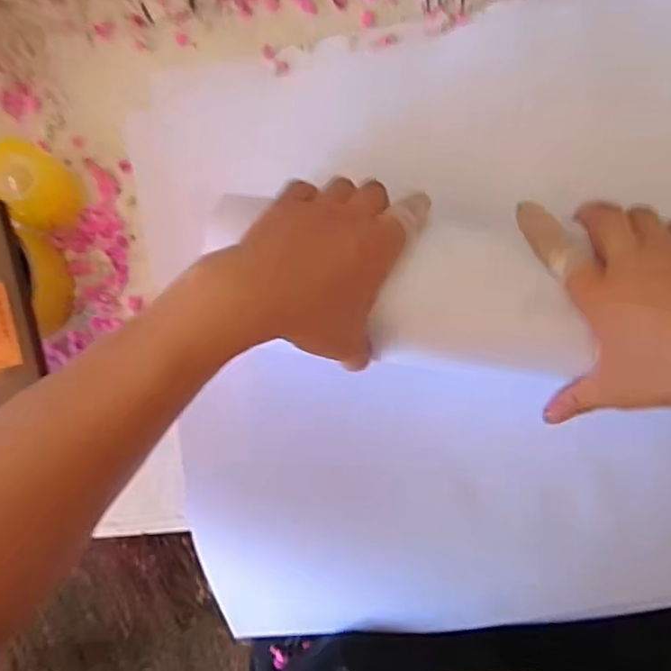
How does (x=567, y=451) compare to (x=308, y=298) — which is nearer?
(x=308, y=298)

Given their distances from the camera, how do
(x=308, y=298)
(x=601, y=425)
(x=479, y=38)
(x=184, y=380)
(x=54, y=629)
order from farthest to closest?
(x=54, y=629) > (x=479, y=38) > (x=601, y=425) > (x=308, y=298) > (x=184, y=380)

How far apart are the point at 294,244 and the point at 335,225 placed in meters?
0.03

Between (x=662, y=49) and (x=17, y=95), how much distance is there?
0.50 m

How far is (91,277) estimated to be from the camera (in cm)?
51.5

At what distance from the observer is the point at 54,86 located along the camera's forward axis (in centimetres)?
53.7

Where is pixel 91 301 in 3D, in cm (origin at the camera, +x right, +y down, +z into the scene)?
(-19.8, -2.6, 51.1)

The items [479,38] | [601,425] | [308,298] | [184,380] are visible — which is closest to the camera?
[184,380]

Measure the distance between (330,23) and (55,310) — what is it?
312 mm

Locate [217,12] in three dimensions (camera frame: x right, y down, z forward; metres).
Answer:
(-0.093, -0.256, 0.520)

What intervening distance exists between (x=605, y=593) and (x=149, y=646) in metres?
0.94

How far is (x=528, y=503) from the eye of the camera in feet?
1.48

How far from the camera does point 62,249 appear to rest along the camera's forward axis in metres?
0.52

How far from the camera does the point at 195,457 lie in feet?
1.54

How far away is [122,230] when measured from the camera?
20.41 inches

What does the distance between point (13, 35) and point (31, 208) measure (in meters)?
0.17

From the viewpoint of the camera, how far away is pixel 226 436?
479mm

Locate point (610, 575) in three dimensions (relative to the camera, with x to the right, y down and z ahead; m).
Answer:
(0.198, 0.173, 0.421)

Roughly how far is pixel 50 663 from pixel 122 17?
1.10 metres

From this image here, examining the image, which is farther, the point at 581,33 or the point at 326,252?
the point at 581,33

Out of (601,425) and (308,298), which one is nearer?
(308,298)

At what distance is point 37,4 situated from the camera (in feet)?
1.78

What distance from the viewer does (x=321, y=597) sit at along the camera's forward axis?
1.545 feet
